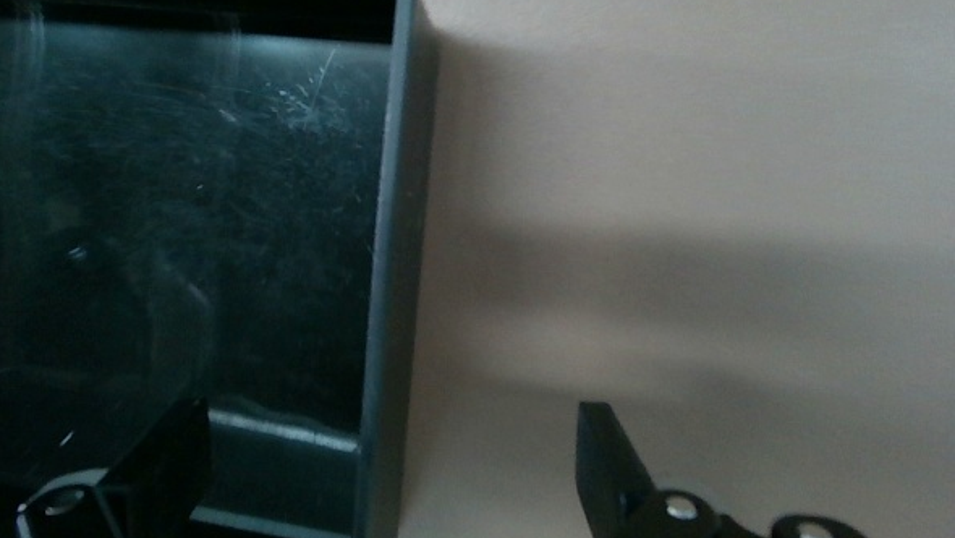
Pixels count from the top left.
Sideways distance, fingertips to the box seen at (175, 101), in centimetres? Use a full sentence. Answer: The lateral offset of the box seen at (175, 101) from the gripper fingertips is 9.7 cm to the left.
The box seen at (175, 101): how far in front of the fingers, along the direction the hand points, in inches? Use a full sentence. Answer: The fingertips would draw level with the box seen at (175, 101) after a forward move of 4.0 in.
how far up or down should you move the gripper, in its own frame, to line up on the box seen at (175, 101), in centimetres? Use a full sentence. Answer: The TCP, moving up or down in gripper coordinates to center on the box seen at (175, 101), needs to go 8.4 cm up.
